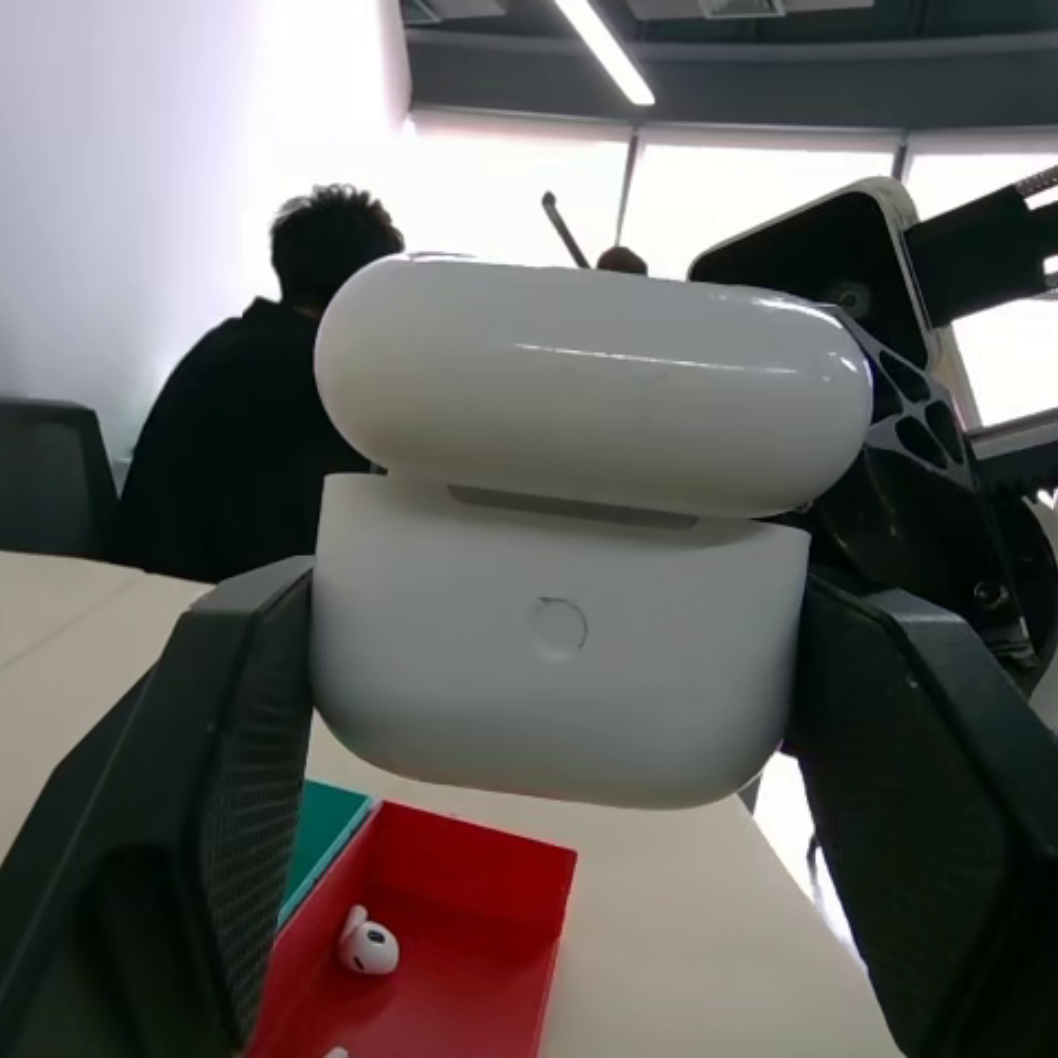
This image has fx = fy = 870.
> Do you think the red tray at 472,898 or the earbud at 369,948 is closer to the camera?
earbud
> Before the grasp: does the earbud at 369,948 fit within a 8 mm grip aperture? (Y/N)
N.
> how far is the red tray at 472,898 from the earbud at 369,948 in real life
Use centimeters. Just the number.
5.4
